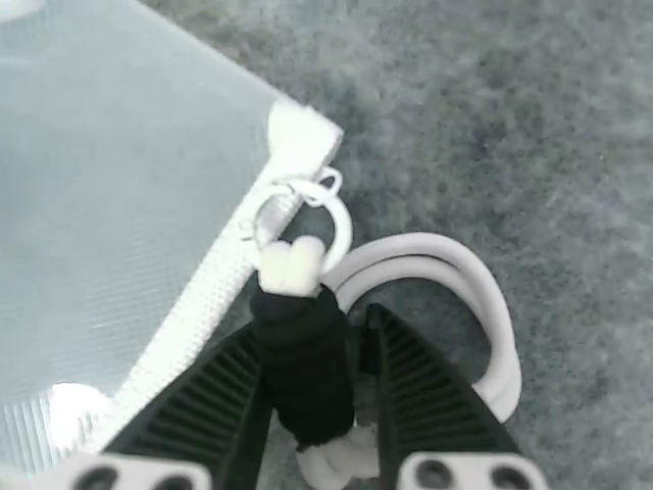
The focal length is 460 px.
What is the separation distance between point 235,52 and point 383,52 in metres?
0.05

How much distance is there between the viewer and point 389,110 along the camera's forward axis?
155 millimetres

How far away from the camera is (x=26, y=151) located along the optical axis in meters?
0.15

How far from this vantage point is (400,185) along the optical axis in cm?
15.5

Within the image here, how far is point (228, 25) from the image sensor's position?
15.7 centimetres

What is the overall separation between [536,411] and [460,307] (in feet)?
0.14

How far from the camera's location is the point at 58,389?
0.14 meters

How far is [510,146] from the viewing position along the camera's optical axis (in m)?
0.15

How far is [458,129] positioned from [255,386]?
0.11 meters

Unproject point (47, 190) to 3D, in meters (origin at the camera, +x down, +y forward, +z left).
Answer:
(-0.018, 0.147, 0.092)

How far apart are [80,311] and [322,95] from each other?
10.5 centimetres

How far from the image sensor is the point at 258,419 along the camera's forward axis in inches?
3.99

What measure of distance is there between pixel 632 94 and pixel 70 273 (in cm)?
19.3

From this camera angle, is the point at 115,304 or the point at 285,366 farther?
the point at 115,304

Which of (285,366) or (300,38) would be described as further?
(300,38)

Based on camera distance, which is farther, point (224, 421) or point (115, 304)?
point (115, 304)

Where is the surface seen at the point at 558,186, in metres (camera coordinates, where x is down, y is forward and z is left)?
(-0.020, 0.154, -0.074)

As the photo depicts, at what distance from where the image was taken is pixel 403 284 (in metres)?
0.15

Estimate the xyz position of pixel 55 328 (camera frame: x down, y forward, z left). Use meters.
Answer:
(0.026, 0.144, 0.087)

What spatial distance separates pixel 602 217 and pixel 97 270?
0.540 ft

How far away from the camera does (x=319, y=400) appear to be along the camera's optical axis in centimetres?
10.6
